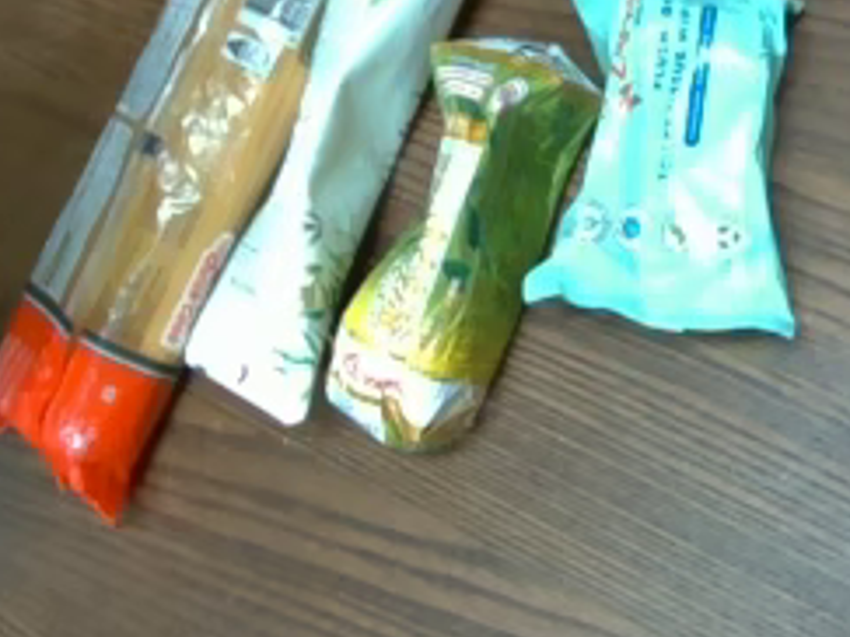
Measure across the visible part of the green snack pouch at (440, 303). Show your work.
Real size ≈ 14.0 cm
Opposite edges: (393, 447), (528, 42)
Apparent size = sqrt((528 - 393)^2 + (447 - 42)^2) = 427 px
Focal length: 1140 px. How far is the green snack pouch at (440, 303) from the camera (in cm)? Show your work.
Distance from the camera = focal length * real size / apparent size = 1140 * 14.0 / 427 = 37.4 cm
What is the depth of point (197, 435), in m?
0.46
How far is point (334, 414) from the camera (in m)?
0.43
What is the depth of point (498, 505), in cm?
40.1
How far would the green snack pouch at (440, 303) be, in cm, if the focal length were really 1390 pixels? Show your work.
Distance from the camera = focal length * real size / apparent size = 1390 * 14.0 / 427 = 45.6 cm
